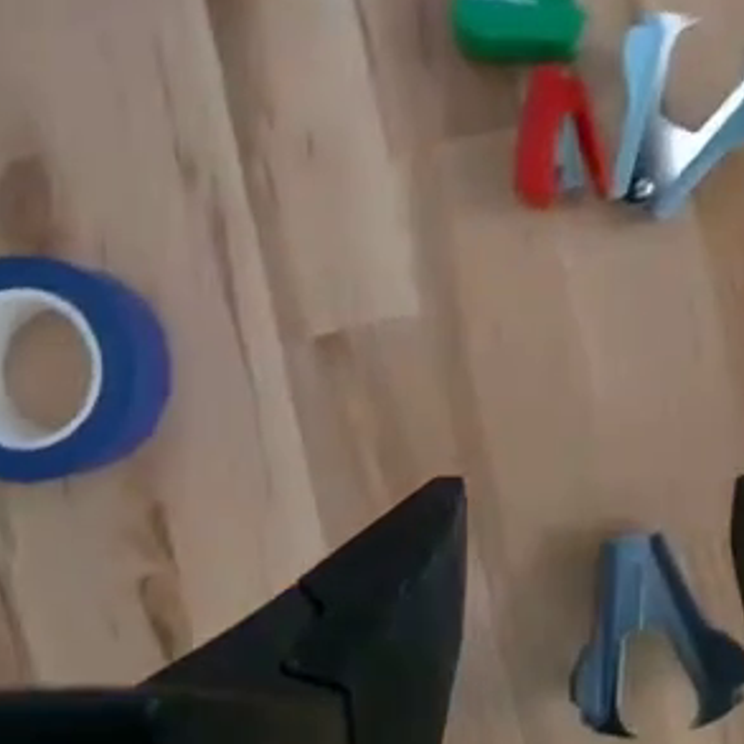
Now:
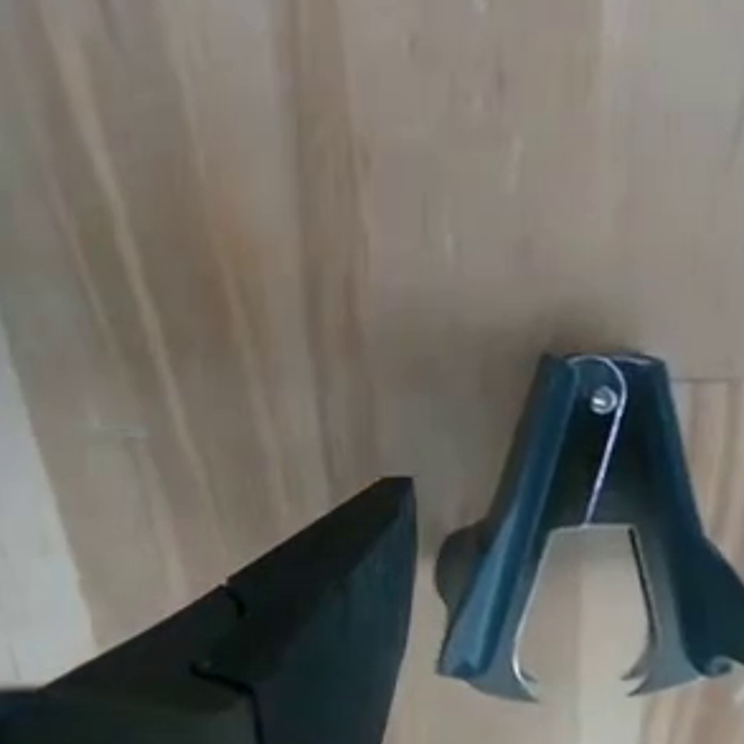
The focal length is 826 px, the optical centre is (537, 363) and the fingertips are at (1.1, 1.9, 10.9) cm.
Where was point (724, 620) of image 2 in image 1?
[730, 668]
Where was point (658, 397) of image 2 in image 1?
[666, 553]
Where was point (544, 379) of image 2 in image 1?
[603, 554]
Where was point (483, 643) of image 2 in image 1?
[601, 700]
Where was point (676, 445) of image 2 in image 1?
[681, 579]
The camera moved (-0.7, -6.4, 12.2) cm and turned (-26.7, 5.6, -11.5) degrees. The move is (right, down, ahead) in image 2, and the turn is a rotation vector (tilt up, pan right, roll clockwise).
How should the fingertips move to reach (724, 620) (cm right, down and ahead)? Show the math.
In image 1: (730, 668)
Lens distortion: small
With the camera's turn undone = (730, 668) rotated by (26.7, -5.6, 11.5) degrees = (614, 292)
Disparity in y = 292 - 620 = -328 px
Pixels from centre = 292 - 363 = -71 px
Depth = (focal length · move down - pixels from centre · move ahead) / disparity = (826 · (-6.4) - (-71) · 12.2) / (-328) = (-5286.4 - (-866.2)) / (-328) = -4420.2 / (-328) = 13.5 cm
Right of the camera = (x - centre x) · depth / focal length = (724 - 537) · 13.5 / 826 = 3.1 cm
Down from the camera = (y - centre y) · depth / focal length = (620 - 363) · 13.5 / 826 = 4.2 cm
Offset = (right, down, depth) - fingertips = (3.1, 4.2, 13.5) - (1.1, 1.9, 10.9) = (2.0, 2.3, 2.6) cm
Between the fingers? no
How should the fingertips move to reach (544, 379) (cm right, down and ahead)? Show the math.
In image 1: (603, 554)
Lens distortion: small
With the camera's turn undone = (603, 554) rotated by (26.7, -5.6, 11.5) degrees = (521, 165)
Disparity in y = 165 - 379 = -214 px
Pixels from centre = 165 - 363 = -198 px
Depth = (focal length · move down - pixels from centre · move ahead) / disparity = (826 · (-6.4) - (-198) · 12.2) / (-214) = (-5286.4 - (-2415.6)) / (-214) = -2870.8 / (-214) = 13.4 cm
Right of the camera = (x - centre x) · depth / focal length = (544 - 537) · 13.4 / 826 = 0.1 cm
Down from the camera = (y - centre y) · depth / focal length = (379 - 363) · 13.4 / 826 = 0.3 cm
Offset = (right, down, depth) - fingertips = (0.1, 0.3, 13.4) - (1.1, 1.9, 10.9) = (-1.0, -1.6, 2.5) cm
Between the fingers? no
